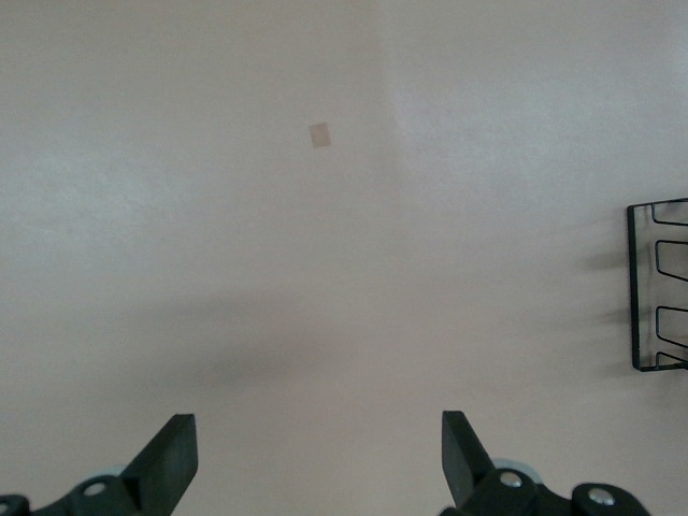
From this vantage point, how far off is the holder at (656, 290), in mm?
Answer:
555
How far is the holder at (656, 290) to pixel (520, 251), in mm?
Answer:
192
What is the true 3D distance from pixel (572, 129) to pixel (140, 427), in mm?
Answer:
721
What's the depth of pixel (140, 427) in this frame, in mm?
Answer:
598
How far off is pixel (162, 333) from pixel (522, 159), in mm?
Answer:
541
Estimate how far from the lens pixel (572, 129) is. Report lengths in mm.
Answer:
533
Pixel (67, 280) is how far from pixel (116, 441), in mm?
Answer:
244
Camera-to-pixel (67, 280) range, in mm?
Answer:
574
